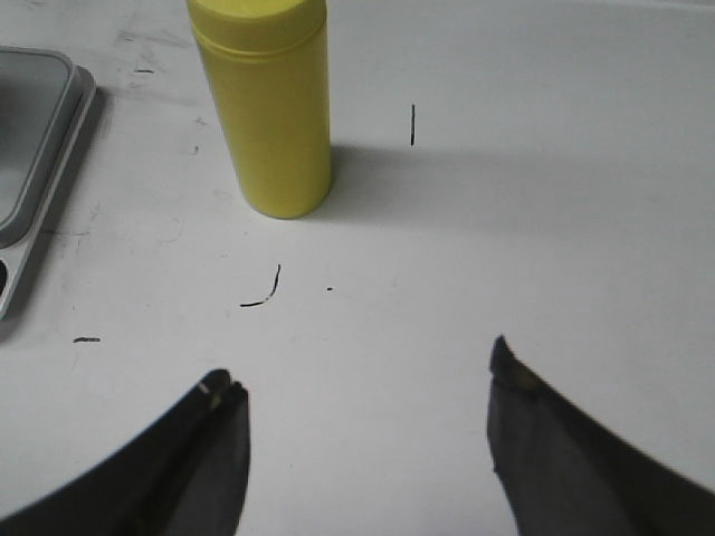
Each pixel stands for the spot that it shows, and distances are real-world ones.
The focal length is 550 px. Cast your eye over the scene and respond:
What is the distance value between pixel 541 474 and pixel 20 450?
0.31m

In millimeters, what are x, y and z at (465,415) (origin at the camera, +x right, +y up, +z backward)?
(63, -91, -314)

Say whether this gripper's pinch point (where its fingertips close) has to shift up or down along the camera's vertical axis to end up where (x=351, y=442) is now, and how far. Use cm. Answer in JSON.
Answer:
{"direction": "down", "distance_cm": 7.2}

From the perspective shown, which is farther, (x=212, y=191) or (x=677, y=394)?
(x=212, y=191)

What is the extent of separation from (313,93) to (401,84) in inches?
6.58

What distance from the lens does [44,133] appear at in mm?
350

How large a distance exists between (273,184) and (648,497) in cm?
28.7

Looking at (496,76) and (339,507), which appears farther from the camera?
(496,76)

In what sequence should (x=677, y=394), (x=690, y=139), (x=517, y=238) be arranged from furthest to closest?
(x=690, y=139) > (x=517, y=238) > (x=677, y=394)

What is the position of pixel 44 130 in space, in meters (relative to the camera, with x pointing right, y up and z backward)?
(-0.196, 0.079, -0.351)

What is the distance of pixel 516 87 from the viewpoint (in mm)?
425

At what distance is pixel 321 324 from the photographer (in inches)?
13.25

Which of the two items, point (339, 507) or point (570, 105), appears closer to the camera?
point (339, 507)

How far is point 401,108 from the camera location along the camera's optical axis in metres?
0.41

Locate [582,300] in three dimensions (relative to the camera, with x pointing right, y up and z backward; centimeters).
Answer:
(14.3, -2.9, -34.6)

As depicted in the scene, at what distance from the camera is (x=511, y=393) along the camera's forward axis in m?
0.10

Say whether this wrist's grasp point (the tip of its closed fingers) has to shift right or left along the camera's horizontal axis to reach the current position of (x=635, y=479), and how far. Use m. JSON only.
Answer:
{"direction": "right", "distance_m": 0.033}

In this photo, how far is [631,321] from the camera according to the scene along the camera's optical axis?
0.34 m

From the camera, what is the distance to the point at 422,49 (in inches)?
17.34

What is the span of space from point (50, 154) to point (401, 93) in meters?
0.25

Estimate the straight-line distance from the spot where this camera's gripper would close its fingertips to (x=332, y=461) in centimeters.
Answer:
20.2

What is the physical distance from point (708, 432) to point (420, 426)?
0.16 meters

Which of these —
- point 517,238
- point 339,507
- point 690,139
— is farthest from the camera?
point 690,139

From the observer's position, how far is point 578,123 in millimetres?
410

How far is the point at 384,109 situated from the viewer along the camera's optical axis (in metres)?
0.41

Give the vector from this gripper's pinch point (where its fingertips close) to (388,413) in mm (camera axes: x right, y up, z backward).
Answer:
(16, -58, -197)

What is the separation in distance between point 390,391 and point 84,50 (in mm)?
349
